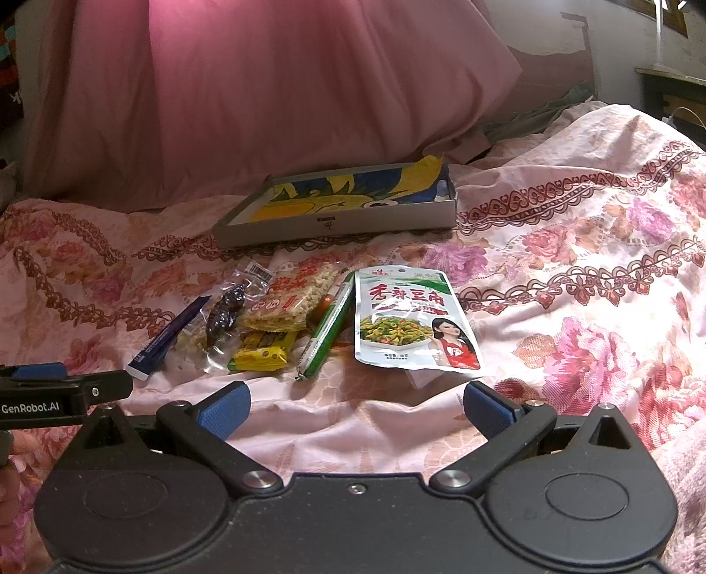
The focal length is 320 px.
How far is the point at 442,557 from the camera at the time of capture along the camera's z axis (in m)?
0.038

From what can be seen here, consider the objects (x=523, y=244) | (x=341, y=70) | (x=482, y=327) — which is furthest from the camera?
(x=341, y=70)

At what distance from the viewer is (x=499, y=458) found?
0.061 meters

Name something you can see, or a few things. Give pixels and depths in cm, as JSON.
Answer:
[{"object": "green pouch", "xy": [412, 320], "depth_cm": 26.5}]

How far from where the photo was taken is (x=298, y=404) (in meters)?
0.228

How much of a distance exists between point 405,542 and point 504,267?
1.092 feet

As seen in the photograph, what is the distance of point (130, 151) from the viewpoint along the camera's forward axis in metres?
0.729

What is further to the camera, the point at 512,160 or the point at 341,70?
the point at 341,70

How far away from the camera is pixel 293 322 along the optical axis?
0.276 m

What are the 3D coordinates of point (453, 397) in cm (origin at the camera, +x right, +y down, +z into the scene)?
(6.7, 6.3, 21.5)

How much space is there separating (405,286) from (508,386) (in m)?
0.134

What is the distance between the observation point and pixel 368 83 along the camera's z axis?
1.804 feet

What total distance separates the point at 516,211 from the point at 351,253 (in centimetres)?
23.5

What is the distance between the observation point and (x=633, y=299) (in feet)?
0.857

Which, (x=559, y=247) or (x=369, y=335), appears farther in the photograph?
(x=559, y=247)

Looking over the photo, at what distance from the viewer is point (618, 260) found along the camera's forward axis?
292 millimetres

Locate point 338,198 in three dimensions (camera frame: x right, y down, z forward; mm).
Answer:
(-32, -187, 556)

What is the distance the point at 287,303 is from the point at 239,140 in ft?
2.067
